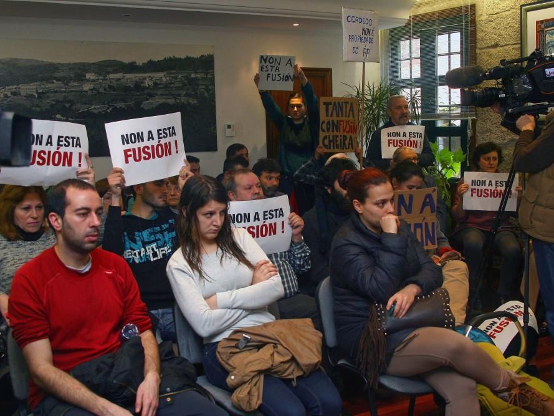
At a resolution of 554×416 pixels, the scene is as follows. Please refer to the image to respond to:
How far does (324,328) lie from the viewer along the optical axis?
2943 millimetres

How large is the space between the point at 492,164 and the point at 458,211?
531 millimetres

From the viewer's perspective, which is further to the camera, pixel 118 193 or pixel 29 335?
pixel 118 193

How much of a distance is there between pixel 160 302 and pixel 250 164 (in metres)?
4.58

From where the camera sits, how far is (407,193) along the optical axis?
3.84 meters

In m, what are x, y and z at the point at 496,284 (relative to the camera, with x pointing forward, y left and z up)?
(5.80, -2.02, -0.70)

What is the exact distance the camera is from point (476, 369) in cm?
268

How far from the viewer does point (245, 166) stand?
501cm

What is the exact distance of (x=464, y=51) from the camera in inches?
281

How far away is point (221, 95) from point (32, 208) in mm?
4276

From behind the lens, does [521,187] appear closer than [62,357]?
No

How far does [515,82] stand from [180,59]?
416 cm

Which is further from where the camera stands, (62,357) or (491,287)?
(491,287)

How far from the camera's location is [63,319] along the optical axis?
2335mm

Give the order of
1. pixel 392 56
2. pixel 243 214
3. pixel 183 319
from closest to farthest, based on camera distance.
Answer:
pixel 183 319 → pixel 243 214 → pixel 392 56

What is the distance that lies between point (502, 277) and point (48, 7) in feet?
15.1

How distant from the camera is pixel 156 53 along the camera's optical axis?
6811 millimetres

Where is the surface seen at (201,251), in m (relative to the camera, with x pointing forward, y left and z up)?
(2.79, 0.33, -0.19)

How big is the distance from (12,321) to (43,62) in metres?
4.62

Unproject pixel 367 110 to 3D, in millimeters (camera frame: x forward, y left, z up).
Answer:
(7651, -1103, 1178)

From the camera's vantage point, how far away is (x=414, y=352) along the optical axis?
8.77ft

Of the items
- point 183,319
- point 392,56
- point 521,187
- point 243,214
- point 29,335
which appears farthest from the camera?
point 392,56

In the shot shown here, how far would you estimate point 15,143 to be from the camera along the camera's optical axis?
1.42m
